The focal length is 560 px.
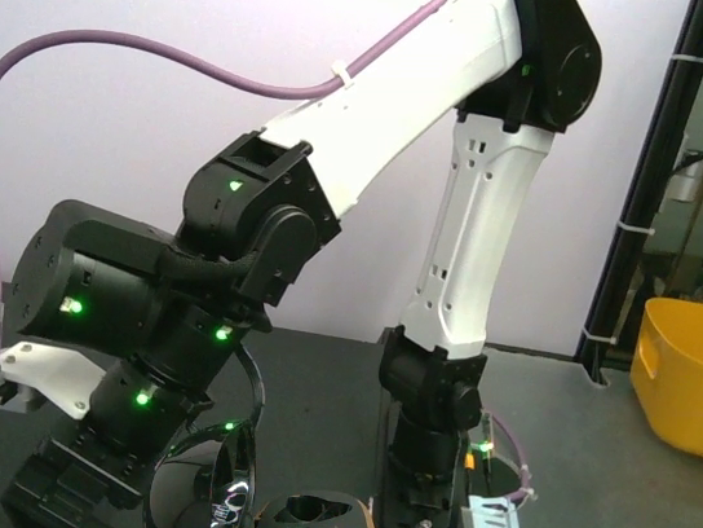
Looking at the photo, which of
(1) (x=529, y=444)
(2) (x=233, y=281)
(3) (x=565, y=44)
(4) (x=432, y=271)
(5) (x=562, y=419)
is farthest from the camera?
(5) (x=562, y=419)

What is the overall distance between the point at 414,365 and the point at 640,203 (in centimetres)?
43.4

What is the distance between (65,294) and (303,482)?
34.5 centimetres

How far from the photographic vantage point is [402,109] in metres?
0.346

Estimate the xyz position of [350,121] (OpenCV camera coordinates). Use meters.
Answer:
(-0.001, -0.081, 0.323)

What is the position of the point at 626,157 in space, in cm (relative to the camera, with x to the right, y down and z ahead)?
(34.8, -13.5, 74.7)

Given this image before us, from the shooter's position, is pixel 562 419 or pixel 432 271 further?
pixel 562 419

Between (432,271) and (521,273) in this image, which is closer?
(432,271)

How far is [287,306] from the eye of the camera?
0.849 meters

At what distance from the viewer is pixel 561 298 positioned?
0.816 metres

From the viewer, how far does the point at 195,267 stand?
0.921 feet

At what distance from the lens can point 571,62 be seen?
1.309 ft

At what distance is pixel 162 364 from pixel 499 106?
0.970 feet

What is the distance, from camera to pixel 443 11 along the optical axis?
35.8 cm

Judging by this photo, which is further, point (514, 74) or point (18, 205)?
point (18, 205)

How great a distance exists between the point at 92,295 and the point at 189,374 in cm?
7.6

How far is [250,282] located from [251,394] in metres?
0.387

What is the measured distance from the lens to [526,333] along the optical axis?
2.748ft

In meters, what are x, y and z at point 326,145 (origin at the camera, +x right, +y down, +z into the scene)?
(-0.015, -0.065, 0.315)

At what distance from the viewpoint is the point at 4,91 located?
0.777 m

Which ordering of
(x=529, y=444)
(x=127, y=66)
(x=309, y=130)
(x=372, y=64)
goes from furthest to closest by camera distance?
1. (x=127, y=66)
2. (x=529, y=444)
3. (x=372, y=64)
4. (x=309, y=130)

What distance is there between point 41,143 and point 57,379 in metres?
0.612

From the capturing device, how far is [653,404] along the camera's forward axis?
68.0cm
